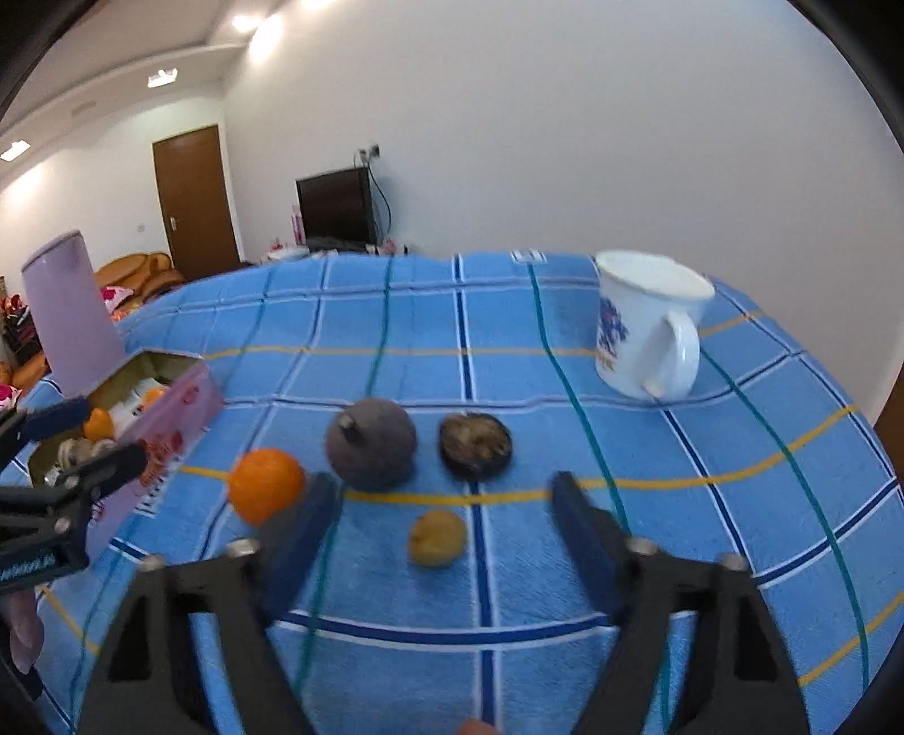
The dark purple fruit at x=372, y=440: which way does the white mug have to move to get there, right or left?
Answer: left
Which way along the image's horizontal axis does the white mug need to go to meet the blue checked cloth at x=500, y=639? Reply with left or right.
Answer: left
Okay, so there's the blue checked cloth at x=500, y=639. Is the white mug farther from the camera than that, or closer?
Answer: farther
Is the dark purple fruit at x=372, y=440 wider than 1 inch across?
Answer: yes
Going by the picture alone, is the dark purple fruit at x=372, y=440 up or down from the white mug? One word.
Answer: down
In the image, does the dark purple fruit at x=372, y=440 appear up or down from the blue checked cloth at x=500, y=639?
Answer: up
